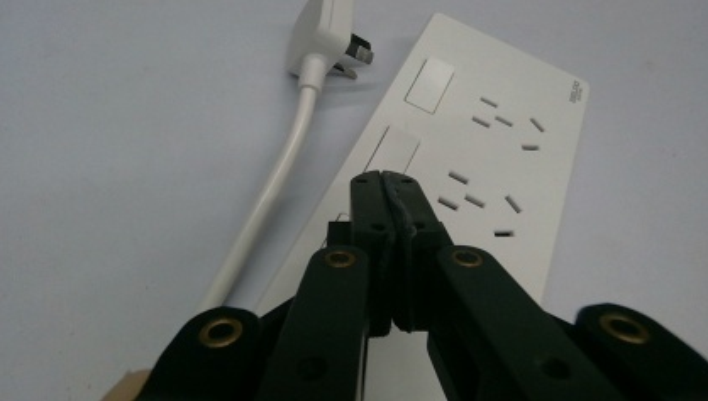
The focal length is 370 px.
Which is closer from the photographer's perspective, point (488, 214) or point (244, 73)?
point (488, 214)

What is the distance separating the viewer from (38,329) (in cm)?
12.3

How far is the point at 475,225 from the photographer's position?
135mm

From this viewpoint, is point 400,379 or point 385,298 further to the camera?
point 400,379

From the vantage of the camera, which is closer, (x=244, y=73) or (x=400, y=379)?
(x=400, y=379)

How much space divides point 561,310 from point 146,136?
0.191 metres

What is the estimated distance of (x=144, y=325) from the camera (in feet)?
0.421

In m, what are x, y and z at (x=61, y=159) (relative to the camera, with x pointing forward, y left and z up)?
(0.148, 0.119, 0.017)

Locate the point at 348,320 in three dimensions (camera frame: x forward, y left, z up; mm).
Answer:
(58, 1, -19)

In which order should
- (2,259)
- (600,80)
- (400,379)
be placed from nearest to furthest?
1. (400,379)
2. (2,259)
3. (600,80)

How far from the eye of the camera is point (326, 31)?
0.153 metres

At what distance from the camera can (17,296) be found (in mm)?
126

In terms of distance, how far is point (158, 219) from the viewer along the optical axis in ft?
0.474

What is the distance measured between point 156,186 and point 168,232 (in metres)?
0.021

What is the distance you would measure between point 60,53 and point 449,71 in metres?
0.179

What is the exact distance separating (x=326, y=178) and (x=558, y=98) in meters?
0.113

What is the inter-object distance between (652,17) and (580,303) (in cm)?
22.3

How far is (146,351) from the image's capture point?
12.5 cm

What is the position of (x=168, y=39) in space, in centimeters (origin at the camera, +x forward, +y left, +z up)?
(18.2, 9.2, 8.0)

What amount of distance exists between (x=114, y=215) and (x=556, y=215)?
172 mm

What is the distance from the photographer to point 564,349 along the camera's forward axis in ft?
0.171

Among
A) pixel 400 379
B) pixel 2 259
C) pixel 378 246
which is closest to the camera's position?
pixel 378 246

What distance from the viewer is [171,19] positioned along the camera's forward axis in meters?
0.188
